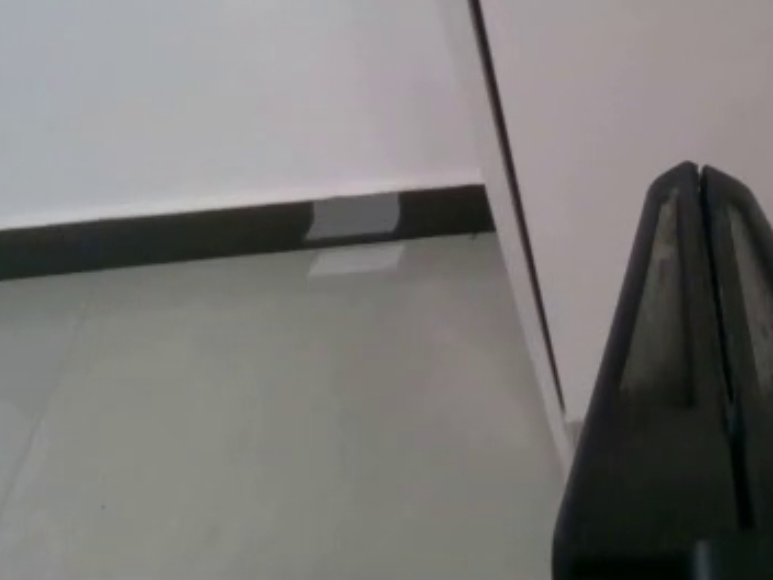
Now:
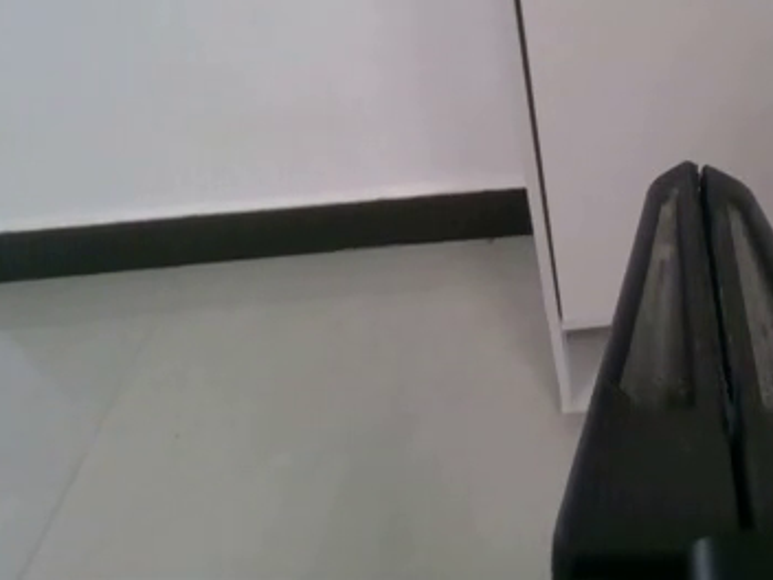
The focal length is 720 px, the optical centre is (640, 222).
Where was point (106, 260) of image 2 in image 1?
[28, 265]
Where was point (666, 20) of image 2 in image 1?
[745, 94]
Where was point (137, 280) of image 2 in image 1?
[67, 289]
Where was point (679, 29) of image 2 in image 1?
[763, 104]
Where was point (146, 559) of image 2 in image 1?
out of view
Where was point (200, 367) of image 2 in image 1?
[145, 409]
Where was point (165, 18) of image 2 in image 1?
out of view
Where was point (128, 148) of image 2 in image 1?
[31, 144]
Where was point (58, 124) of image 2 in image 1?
out of view
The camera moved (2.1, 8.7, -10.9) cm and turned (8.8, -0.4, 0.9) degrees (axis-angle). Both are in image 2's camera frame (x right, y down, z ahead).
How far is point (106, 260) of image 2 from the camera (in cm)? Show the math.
Same point in image 1: (28, 265)
Lens distortion: too large to triangulate
Depth by eye ≈ 63.0 cm
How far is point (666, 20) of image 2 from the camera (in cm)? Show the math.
Same point in image 1: (745, 94)
Lens distortion: small
Corrected for the turn = (745, 94) rotated by (-8.8, 0.4, -0.9) degrees = (747, 204)
Parallax in y = 204 - 20 = 184 px
Pixels from centre = 204 - 222 = -18 px
Depth = (focal length · move down - pixels from centre · move ahead) / parallax = (720 · 8.7 - (-18) · (-10.9)) / 184 = (6264 - 196.2) / 184 = 6067.8 / 184 = 33.0 cm
